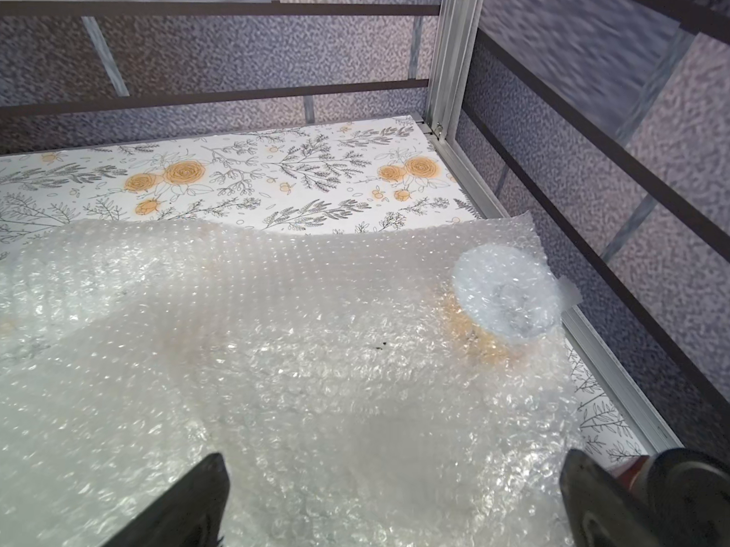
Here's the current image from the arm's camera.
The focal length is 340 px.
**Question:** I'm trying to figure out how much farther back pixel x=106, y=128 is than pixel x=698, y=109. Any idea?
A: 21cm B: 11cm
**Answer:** A

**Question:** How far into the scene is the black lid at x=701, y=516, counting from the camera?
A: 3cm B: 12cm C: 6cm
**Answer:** B

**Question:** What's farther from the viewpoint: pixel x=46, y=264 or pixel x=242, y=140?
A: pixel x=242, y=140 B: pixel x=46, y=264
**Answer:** A

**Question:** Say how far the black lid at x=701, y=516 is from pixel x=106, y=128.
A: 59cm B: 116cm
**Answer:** A

